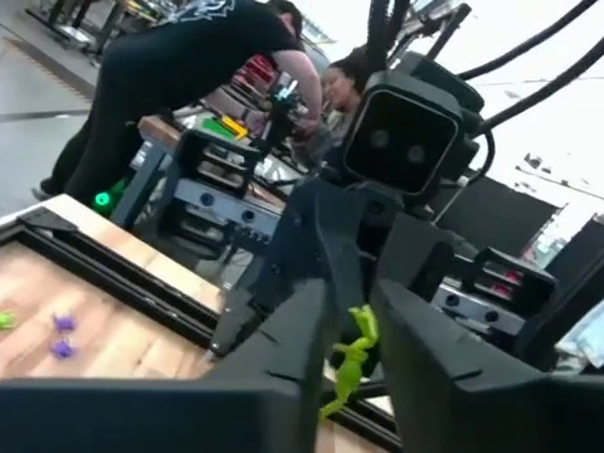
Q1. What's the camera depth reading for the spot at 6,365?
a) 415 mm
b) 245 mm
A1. a)

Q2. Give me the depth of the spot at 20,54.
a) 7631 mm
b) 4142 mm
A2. b)

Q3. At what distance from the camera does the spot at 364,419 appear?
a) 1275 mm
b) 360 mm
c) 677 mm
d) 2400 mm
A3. c)

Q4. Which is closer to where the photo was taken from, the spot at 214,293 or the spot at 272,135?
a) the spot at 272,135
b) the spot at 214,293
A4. b)

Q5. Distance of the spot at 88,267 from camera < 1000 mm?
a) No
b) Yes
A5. b)

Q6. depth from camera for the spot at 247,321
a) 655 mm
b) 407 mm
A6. a)

